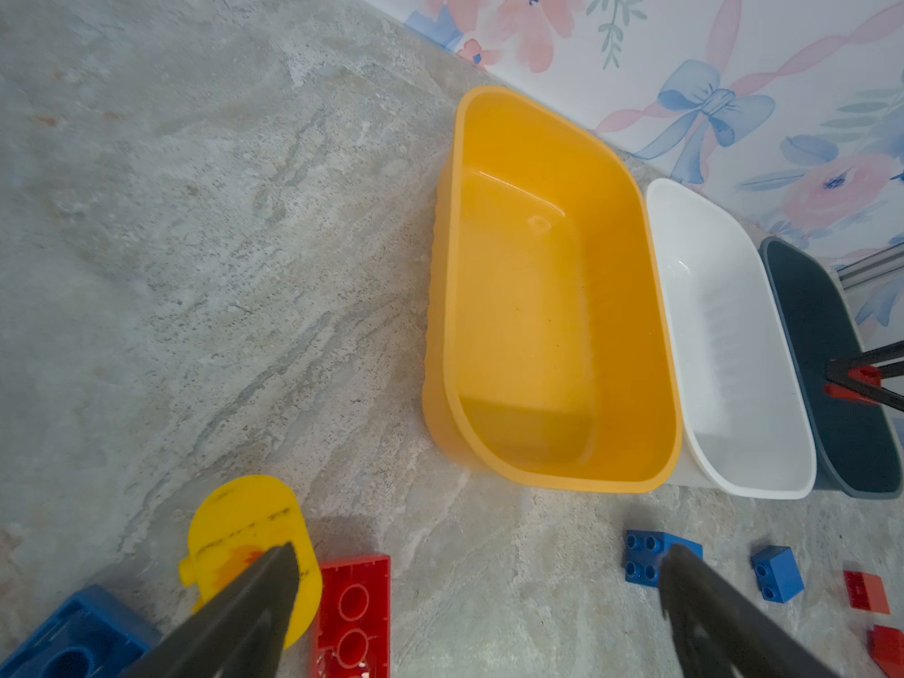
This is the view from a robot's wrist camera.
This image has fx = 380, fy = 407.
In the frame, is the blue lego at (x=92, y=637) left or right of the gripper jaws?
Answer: left
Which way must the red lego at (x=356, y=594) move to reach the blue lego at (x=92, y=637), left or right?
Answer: left
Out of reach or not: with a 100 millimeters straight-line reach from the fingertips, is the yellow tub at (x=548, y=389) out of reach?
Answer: yes
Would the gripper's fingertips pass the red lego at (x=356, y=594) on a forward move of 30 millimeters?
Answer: no
